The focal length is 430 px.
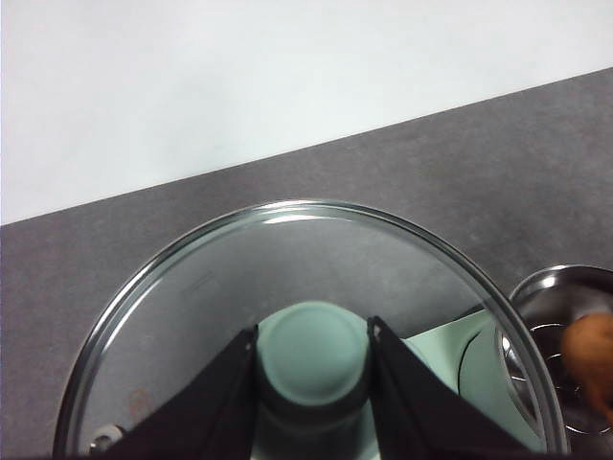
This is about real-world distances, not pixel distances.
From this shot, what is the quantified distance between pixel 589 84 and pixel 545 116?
138 mm

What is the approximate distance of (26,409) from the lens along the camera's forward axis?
0.389m

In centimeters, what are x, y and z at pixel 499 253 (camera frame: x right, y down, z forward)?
(21.8, 2.7, 51.2)

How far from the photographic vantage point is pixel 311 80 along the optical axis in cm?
53.2

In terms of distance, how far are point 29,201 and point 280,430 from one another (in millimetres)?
514

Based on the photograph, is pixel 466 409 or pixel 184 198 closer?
pixel 466 409

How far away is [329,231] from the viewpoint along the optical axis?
0.594ft

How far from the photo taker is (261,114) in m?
0.540

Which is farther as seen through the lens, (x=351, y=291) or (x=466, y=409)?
(x=351, y=291)

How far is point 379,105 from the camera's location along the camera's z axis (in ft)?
2.004

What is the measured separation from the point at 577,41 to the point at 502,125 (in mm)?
186

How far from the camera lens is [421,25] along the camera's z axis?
53.6 centimetres

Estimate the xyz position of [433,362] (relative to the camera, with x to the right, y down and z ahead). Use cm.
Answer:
(10.9, 12.1, 39.9)

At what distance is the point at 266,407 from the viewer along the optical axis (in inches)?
4.14

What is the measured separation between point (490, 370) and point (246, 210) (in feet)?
0.762

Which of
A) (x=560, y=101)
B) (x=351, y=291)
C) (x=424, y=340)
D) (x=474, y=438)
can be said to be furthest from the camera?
(x=560, y=101)

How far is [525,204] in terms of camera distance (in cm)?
55.9
